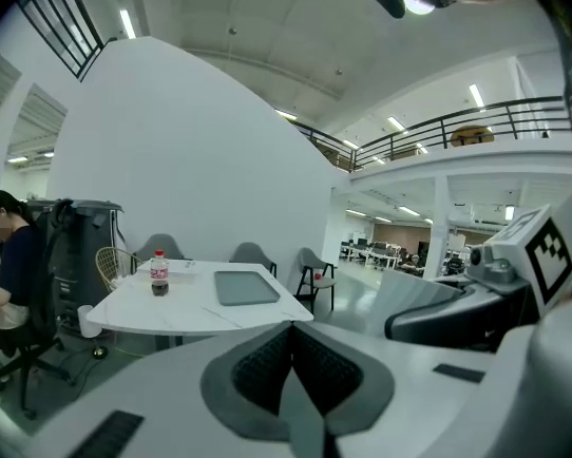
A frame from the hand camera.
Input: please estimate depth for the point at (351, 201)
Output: 5450 millimeters.
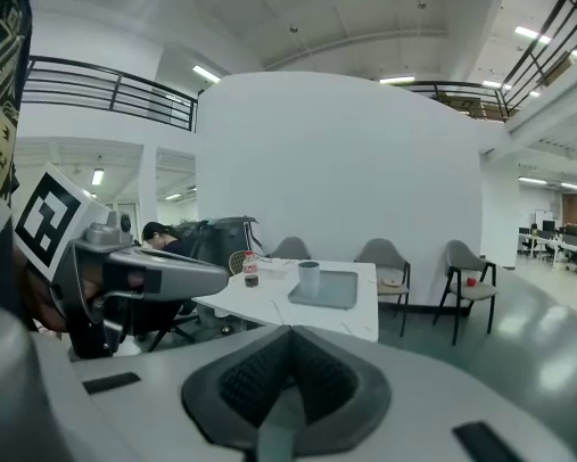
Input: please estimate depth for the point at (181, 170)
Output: 3769 millimeters.
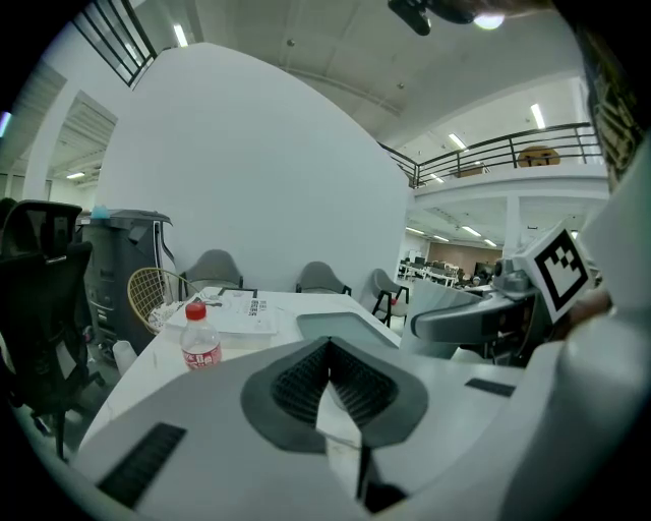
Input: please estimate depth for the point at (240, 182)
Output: 1216 millimeters.
